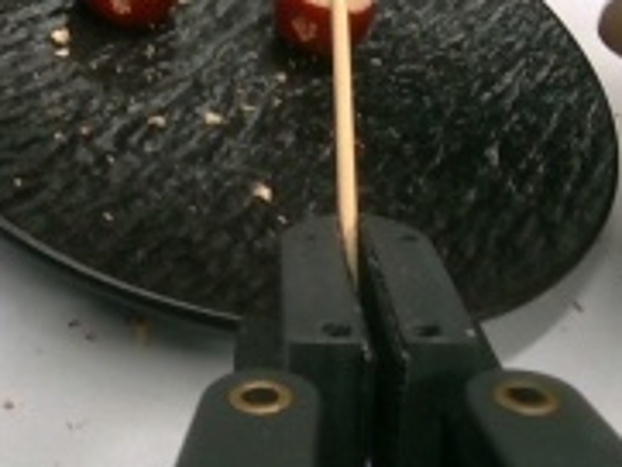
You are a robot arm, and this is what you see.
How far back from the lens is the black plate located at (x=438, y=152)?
21 centimeters
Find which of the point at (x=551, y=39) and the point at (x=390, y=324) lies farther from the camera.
the point at (x=551, y=39)
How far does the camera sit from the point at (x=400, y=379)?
8 centimeters
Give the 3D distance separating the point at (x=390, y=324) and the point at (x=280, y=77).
15 centimeters
